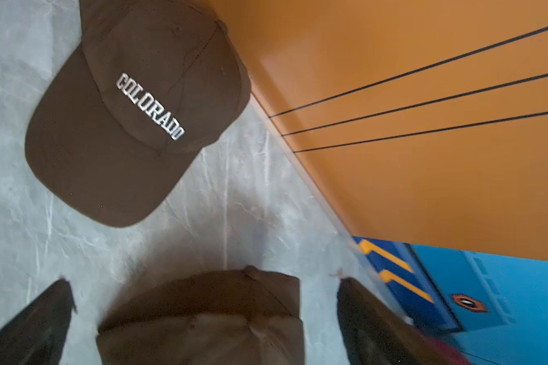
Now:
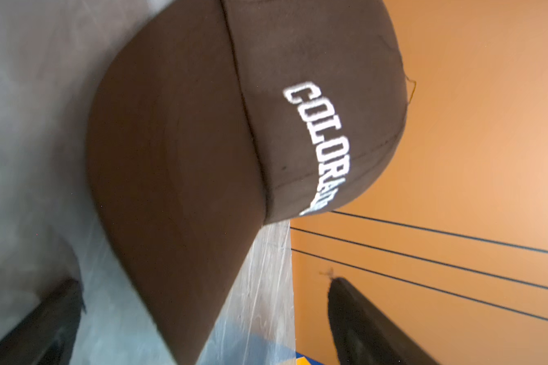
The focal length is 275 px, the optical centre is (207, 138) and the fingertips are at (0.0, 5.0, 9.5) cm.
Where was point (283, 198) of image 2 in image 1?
[148, 138]
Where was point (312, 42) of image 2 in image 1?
[119, 53]
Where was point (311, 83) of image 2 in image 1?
[124, 74]
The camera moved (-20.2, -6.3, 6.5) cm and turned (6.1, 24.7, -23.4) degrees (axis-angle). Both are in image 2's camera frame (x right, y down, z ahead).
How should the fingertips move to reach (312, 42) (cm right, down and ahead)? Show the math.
In image 1: (119, 53)
Lens distortion: small
Corrected for the turn = (119, 53) rotated by (-6.1, -24.7, 23.4) degrees = (17, 8)
Parallax in x = 17 - 312 = -295 px
Pixels from centre = 17 - 207 = -190 px
Depth = (focal length * move right - pixels from centre * move ahead) / parallax = (275 * (-20.2) - (-190) * 6.5) / (-295) = (-5555 - (-1235)) / (-295) = -4320 / (-295) = 14.6 cm
Right of the camera ≈ 5.6 cm
Down from the camera ≈ -4.8 cm
Offset = (right, down, depth) - fingertips = (5.6, -4.8, 14.6) - (0.0, 5.0, 9.5) = (5.6, -9.8, 5.1) cm
Between the fingers? no
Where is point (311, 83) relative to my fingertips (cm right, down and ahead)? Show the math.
In image 1: (124, 74)
Lens distortion: small
Corrected for the turn = (124, 74) rotated by (-6.1, -24.7, 23.4) degrees = (11, 32)
Parallax in x = 11 - 311 = -300 px
Pixels from centre = 11 - 207 = -196 px
Depth = (focal length * move right - pixels from centre * move ahead) / parallax = (275 * (-20.2) - (-196) * 6.5) / (-300) = (-5555 - (-1274)) / (-300) = -4281 / (-300) = 14.3 cm
Right of the camera ≈ 5.4 cm
Down from the camera ≈ -2.7 cm
Offset = (right, down, depth) - fingertips = (5.4, -2.7, 14.3) - (0.0, 5.0, 9.5) = (5.4, -7.7, 4.8) cm
Between the fingers? no
